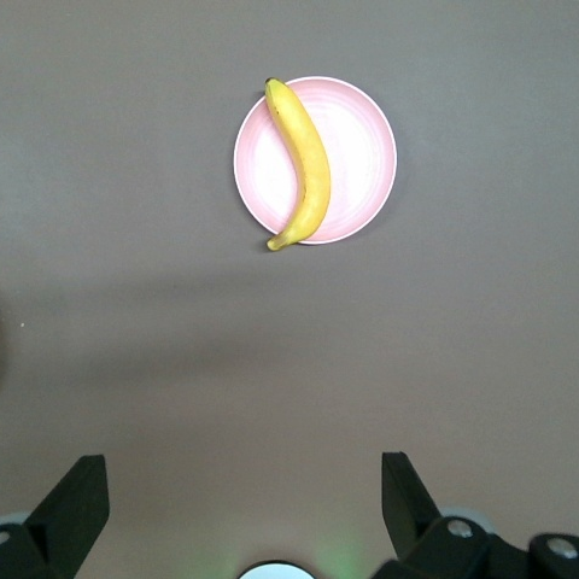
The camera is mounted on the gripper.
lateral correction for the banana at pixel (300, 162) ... Right.
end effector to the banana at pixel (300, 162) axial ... 408 mm.
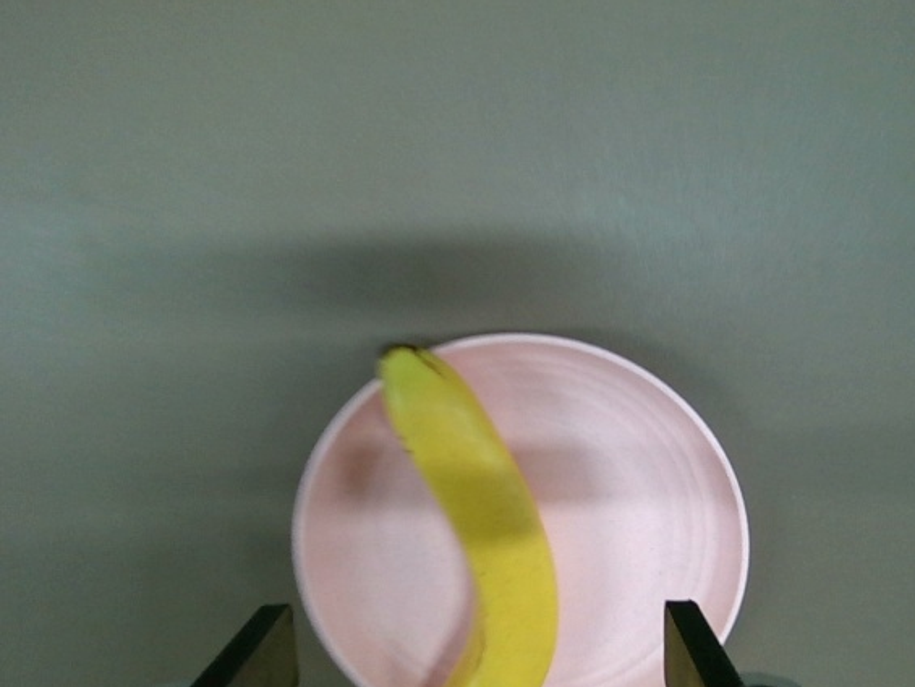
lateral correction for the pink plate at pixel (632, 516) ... Right.
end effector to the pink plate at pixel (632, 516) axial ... 119 mm.
